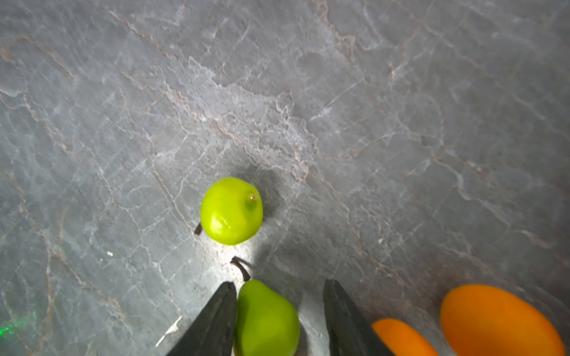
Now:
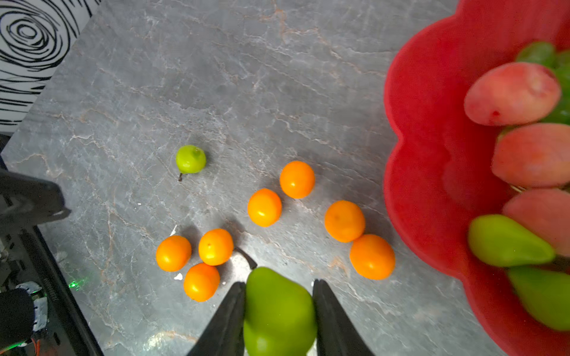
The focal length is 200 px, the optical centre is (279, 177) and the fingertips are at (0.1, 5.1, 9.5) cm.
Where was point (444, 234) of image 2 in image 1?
out of view
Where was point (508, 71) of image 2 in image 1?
out of view
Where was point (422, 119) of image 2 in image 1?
out of view
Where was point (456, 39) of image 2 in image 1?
out of view
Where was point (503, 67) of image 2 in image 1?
out of view
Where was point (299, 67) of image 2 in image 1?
[513, 54]
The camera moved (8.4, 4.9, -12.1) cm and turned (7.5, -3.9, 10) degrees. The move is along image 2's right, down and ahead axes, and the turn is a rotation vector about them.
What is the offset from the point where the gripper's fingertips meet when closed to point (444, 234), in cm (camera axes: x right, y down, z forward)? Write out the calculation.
Same point in image 1: out of view, so can't triangulate
Depth by eye ≈ 14.1 cm
Right of the camera ≈ 11.7 cm
Down from the camera ≈ 3.8 cm
Offset = (right, down, depth) - fingertips = (11.7, 3.8, 14.1) - (0.1, 5.1, 9.5) = (11.6, -1.3, 4.6) cm
Would closing now pinch that exact spot? no
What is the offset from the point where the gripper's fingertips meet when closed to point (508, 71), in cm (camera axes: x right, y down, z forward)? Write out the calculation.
Same point in image 1: out of view, so can't triangulate
Depth by eye ≈ 13.5 cm
Right of the camera ≈ 15.5 cm
Down from the camera ≈ -6.6 cm
Offset = (right, down, depth) - fingertips = (15.5, -6.6, 13.5) - (0.1, 5.1, 9.5) = (15.4, -11.7, 4.0) cm
Would closing now pinch that exact spot? no
